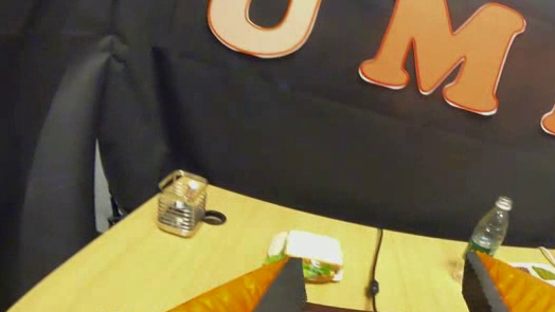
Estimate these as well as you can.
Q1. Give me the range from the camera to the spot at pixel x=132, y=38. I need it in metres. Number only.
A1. 0.83

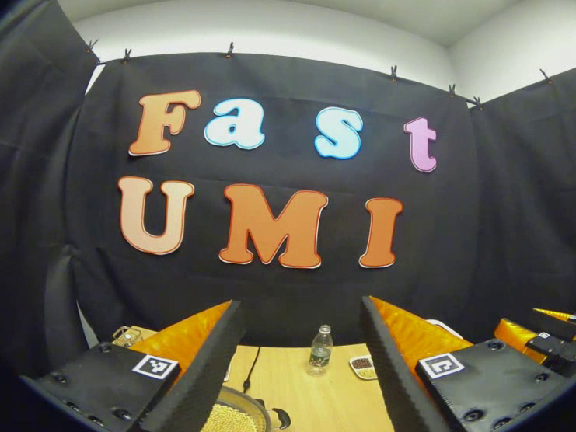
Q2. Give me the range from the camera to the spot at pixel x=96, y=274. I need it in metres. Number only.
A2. 0.81

